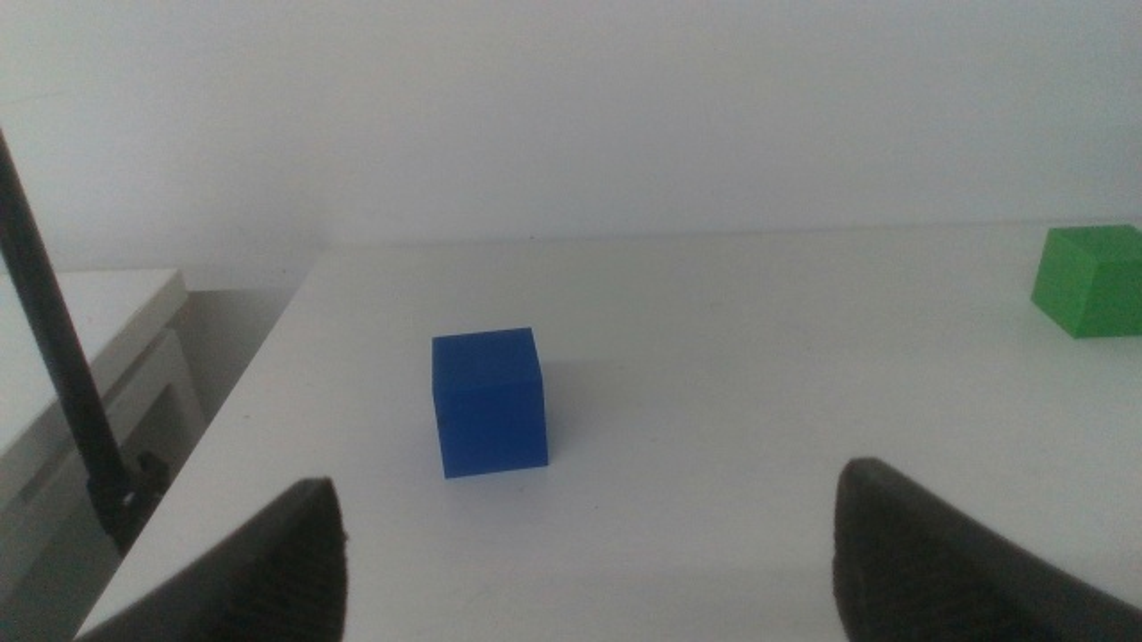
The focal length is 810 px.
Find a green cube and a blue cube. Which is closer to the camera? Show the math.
Green cube: at (1091, 282), depth ≈ 45.5 cm
Blue cube: at (489, 402), depth ≈ 36.1 cm
Depths: 36.1 < 45.5
Closer to the camera: blue cube
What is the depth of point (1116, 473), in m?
0.362
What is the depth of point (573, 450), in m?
0.400
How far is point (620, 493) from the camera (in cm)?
36.9
